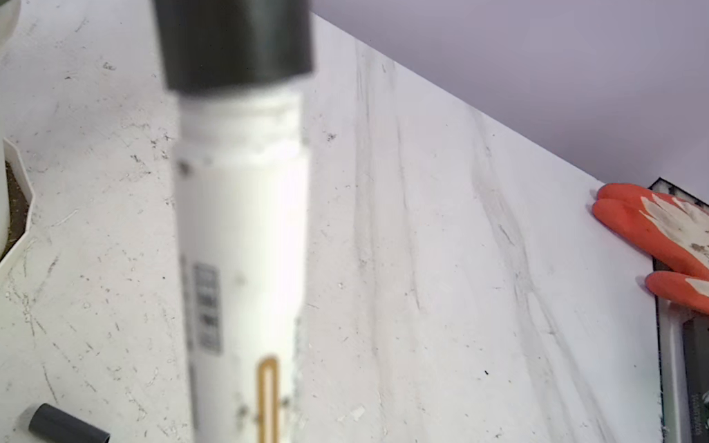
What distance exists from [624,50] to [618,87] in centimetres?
3.6

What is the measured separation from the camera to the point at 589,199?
0.528 metres

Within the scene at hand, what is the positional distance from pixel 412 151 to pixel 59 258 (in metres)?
0.319

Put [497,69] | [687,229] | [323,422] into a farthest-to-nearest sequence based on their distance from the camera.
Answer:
[497,69], [687,229], [323,422]

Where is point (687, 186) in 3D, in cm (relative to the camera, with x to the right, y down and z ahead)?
(35.5, -3.5, 61.4)

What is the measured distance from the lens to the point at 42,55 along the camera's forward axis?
0.336 m

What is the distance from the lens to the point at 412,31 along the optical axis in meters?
0.600

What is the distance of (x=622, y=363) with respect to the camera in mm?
387

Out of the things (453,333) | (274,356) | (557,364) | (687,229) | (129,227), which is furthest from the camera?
(687,229)

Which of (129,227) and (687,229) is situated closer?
(129,227)

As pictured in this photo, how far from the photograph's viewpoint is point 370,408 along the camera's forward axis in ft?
0.893

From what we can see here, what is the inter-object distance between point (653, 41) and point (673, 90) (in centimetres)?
5.4

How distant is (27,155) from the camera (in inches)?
10.74

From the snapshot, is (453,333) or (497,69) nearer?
(453,333)

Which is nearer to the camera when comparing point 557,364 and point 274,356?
point 274,356

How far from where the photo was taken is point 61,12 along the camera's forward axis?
381 millimetres

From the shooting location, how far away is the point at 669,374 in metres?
0.406

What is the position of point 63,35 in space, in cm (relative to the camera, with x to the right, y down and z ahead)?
(-25.0, -15.1, 36.2)

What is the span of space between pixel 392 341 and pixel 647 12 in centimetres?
43.2

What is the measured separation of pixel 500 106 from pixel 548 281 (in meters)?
0.266

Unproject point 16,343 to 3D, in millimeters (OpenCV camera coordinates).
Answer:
(-170, 58, 203)

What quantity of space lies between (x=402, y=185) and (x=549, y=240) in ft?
0.451

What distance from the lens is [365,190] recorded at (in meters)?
0.395
